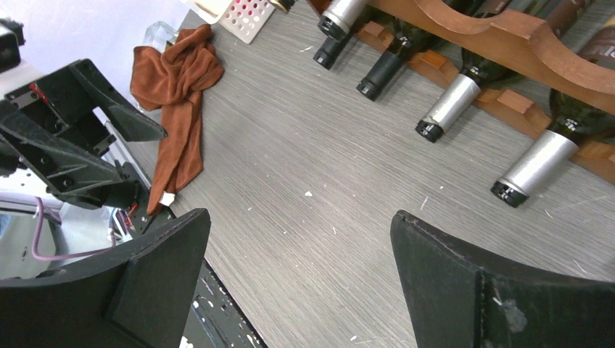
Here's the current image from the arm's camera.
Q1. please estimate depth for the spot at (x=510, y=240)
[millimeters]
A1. Approx. 294 millimeters

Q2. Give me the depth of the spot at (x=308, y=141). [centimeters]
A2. Approx. 45.7 centimeters

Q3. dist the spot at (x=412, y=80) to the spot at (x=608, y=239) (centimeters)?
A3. Approx. 24.8 centimeters

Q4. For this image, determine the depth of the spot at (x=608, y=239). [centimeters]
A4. Approx. 25.9 centimeters

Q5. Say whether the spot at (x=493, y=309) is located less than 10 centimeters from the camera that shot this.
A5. Yes

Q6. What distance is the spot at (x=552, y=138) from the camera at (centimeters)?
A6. Approx. 25.8 centimeters

